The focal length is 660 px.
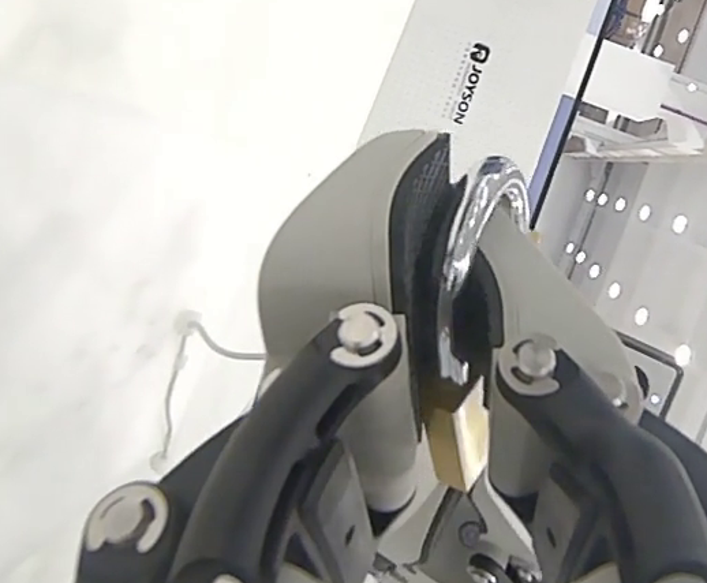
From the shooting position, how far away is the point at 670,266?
7405mm

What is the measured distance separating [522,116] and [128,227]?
112.84 inches

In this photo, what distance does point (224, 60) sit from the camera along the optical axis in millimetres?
278

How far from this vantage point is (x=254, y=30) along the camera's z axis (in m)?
0.29

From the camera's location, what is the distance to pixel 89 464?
13.71 inches

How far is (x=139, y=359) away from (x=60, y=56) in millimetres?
195

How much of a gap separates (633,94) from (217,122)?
280.15 inches

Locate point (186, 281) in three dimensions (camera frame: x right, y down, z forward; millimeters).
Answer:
(-86, -6, 359)

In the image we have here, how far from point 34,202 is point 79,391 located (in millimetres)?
117

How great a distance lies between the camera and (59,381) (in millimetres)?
274

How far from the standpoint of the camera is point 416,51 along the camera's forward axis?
115.70 inches

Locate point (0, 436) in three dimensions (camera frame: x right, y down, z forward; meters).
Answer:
(-0.121, 0.049, 0.251)

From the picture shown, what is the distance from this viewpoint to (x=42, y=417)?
10.88 inches

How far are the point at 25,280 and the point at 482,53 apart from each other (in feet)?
9.66

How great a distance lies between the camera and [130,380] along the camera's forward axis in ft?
1.14

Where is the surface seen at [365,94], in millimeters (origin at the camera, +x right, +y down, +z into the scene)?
(9, -183, 600)

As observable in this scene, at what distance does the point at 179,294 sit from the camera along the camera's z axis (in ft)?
1.18
